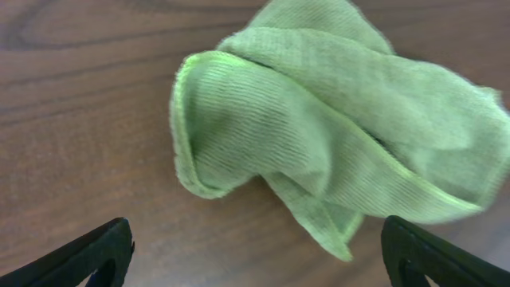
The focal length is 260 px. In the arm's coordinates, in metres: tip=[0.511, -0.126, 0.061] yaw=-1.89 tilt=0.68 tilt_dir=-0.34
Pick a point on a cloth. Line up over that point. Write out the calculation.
Cloth: at (370, 135)
Going straight down, the gripper lands at: (250, 226)
Error right in the image ≈ 0.069 m
Error up in the image ≈ 0.052 m
Image right, in the arm's axes = (cos(yaw), sin(yaw)) = (cos(-1.89), sin(-1.89)) = (-0.314, -0.949)
Image up, in the arm's axes = (-sin(yaw), cos(yaw)) = (0.949, -0.314)
Move = error right × image right + error up × image up = 0.069 × (-0.314, -0.949) + 0.052 × (0.949, -0.314) = (0.028, -0.082) m
Target = tip + move = (0.511, -0.126) + (0.028, -0.082) = (0.539, -0.208) m
Distance to move = √(0.028² + (-0.082)²) = 0.087 m
Already lined up (within 0.02 m)? 0.087 ≥ 0.02, so no
